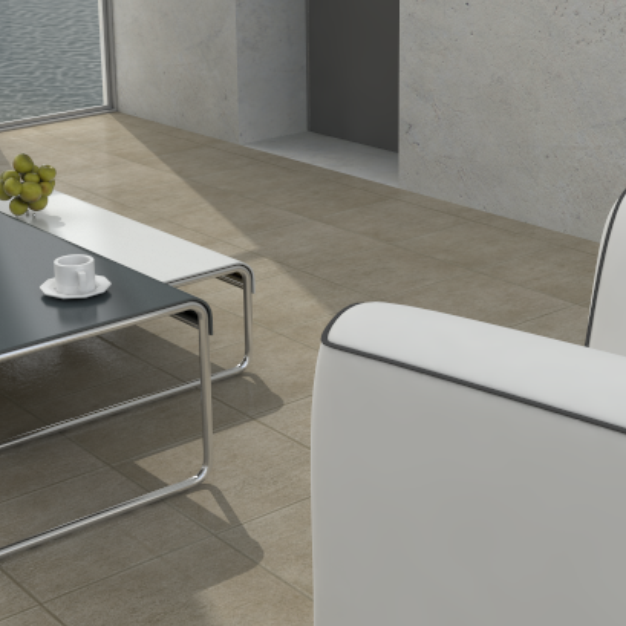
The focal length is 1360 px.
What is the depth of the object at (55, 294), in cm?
256.8
